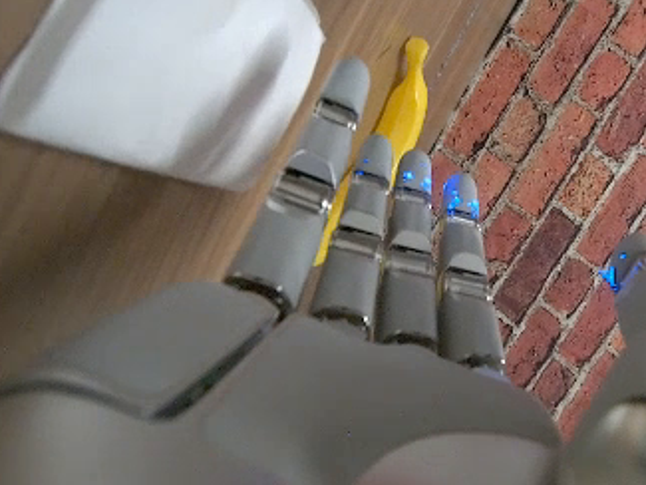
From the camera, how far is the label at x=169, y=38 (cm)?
13.6 cm

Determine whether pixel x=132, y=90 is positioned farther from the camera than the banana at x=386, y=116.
no

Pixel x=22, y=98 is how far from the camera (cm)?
11.5 cm

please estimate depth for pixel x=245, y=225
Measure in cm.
25.3 cm

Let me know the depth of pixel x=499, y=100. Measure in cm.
66.5 cm

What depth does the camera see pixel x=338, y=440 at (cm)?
6.3 cm

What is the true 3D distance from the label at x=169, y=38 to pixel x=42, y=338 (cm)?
9.7 cm

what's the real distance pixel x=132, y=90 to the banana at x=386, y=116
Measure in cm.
23.4 cm

